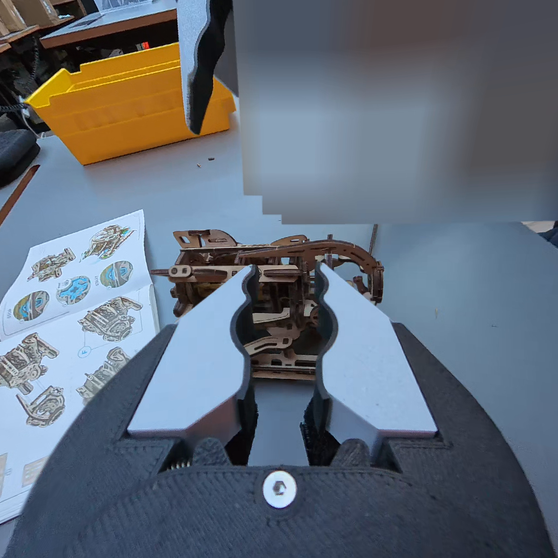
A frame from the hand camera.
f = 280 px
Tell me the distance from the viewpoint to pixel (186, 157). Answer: 47.3 centimetres
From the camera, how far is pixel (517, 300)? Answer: 20.8 centimetres
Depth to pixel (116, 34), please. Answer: 137.9 centimetres
